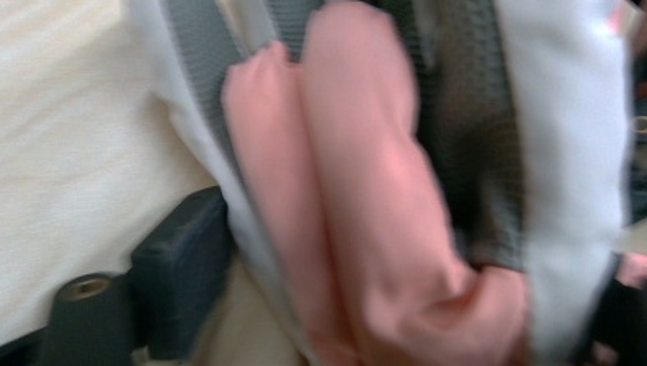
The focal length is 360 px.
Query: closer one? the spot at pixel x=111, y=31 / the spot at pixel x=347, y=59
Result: the spot at pixel x=347, y=59
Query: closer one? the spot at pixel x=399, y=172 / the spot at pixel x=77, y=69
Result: the spot at pixel x=399, y=172
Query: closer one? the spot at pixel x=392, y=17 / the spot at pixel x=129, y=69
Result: the spot at pixel x=392, y=17
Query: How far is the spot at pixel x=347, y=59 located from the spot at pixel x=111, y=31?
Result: about 8.6cm
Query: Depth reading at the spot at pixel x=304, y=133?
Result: about 8.2cm
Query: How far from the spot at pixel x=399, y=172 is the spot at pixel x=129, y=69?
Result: about 9.4cm
